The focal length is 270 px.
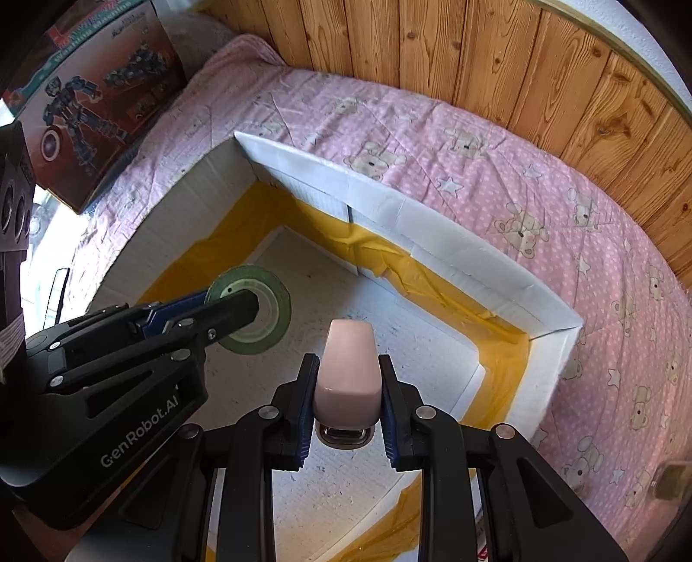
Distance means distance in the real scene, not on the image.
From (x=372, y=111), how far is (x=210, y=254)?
11.27 inches

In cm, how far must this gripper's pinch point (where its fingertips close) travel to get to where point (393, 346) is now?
8.3

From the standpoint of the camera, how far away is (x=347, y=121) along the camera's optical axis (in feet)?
0.982

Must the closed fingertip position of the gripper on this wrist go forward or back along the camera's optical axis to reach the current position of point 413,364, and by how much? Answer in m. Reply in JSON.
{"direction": "forward", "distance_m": 0.069}

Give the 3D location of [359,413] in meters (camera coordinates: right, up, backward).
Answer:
(0.005, -0.042, -0.087)

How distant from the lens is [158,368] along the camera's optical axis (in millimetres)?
64

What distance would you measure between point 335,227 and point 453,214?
0.454ft

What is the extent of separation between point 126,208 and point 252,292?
38.2cm

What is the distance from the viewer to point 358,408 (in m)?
0.087

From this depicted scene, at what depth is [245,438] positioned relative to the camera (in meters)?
0.065

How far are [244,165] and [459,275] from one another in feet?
0.511

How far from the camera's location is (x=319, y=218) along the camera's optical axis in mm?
170

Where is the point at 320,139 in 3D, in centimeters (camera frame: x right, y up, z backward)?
(-3.2, 19.0, -29.0)

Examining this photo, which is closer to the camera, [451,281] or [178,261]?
[451,281]

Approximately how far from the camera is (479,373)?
18.6 centimetres

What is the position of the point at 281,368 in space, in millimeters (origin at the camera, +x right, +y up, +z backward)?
(-53, -62, -207)

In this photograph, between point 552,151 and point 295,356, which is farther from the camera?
point 552,151

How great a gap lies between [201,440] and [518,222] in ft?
0.993

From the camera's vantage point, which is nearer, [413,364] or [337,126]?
[413,364]

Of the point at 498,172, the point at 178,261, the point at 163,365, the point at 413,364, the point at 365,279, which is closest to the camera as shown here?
the point at 163,365

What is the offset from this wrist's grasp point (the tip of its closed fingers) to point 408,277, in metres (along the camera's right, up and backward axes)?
(0.038, 0.046, -0.033)

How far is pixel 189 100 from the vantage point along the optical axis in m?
0.353

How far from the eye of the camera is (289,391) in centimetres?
9.1

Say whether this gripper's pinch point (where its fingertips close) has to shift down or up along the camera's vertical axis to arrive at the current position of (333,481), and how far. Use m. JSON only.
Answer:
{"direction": "down", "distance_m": 0.113}

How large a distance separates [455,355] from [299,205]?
163 mm

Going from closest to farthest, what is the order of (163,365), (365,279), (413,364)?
(163,365)
(413,364)
(365,279)

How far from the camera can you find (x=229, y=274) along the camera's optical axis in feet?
0.425
